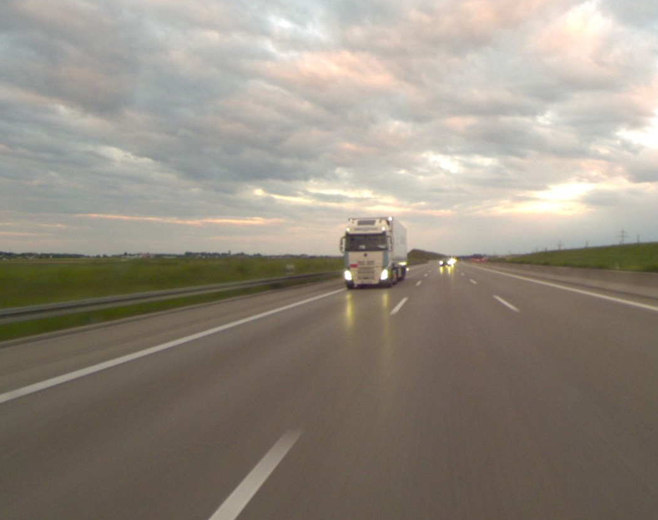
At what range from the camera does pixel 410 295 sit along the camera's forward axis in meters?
24.7

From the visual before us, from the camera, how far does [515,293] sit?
23.6m

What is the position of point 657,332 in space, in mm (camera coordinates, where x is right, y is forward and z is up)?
(6696, 10616, -1481)

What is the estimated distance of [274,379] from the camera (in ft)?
27.8

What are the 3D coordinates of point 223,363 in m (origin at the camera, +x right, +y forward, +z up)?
(-1.64, 10.06, -1.74)

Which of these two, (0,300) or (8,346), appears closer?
(8,346)

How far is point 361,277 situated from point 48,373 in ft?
71.7

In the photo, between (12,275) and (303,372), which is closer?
(303,372)

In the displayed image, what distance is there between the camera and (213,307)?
22586 millimetres

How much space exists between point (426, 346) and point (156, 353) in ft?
16.6

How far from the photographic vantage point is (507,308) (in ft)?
55.5

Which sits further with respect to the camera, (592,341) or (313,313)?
(313,313)

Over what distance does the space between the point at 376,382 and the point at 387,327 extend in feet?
20.4

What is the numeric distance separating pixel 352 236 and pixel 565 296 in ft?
44.1

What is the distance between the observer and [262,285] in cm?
2885

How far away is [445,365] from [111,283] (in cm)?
1664

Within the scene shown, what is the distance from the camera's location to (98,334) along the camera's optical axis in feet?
49.9

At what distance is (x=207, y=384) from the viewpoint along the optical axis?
8.44m

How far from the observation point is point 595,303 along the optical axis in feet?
56.8

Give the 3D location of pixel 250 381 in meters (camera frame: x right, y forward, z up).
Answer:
(-1.01, 8.43, -1.71)

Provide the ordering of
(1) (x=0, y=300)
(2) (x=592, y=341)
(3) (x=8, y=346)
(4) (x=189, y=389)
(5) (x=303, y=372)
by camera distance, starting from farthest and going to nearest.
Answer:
(1) (x=0, y=300) > (3) (x=8, y=346) > (2) (x=592, y=341) > (5) (x=303, y=372) > (4) (x=189, y=389)

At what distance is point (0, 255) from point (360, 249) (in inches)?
666

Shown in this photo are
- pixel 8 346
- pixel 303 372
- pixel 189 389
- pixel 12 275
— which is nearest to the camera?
pixel 189 389
